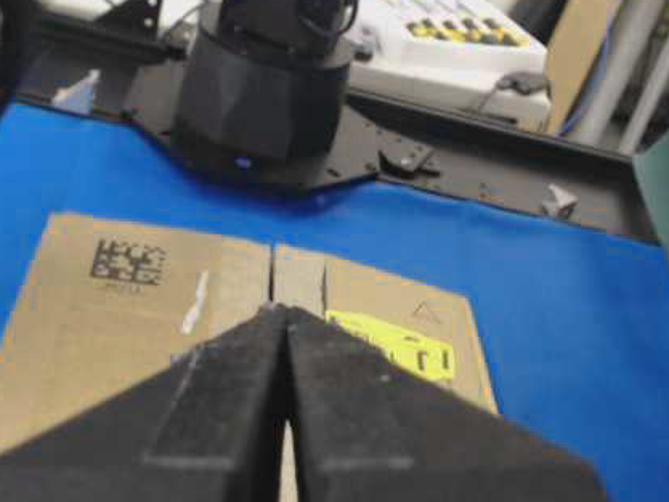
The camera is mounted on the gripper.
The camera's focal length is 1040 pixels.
Say the depth of the surface at x=567, y=336. Measure in centimeters.
Answer: I'd estimate 71.4 cm.
closer one? the surface at x=98, y=32 / the surface at x=624, y=36
Answer: The surface at x=98, y=32 is closer.
I'm checking: the surface at x=416, y=5 further than 200 cm from the camera?
Answer: no
